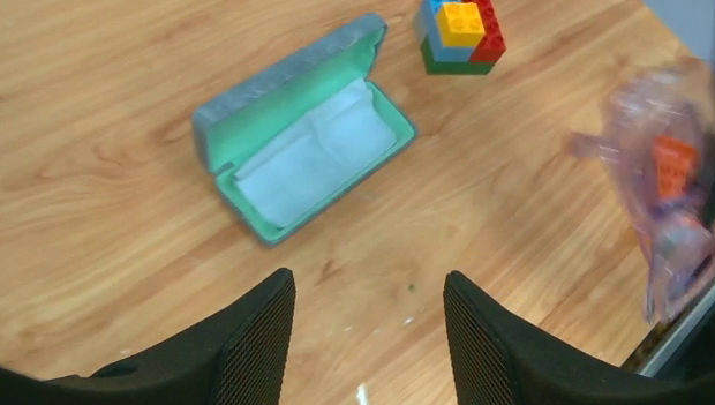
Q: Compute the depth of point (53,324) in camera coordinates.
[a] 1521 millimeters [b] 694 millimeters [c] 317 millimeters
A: c
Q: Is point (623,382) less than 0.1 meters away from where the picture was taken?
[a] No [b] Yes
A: b
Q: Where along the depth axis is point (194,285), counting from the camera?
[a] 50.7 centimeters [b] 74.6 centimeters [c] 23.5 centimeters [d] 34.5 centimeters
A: d
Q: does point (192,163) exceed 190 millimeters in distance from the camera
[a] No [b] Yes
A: b
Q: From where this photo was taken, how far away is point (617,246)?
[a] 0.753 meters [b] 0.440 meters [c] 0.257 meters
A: b
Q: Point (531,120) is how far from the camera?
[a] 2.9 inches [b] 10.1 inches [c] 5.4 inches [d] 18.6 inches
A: d
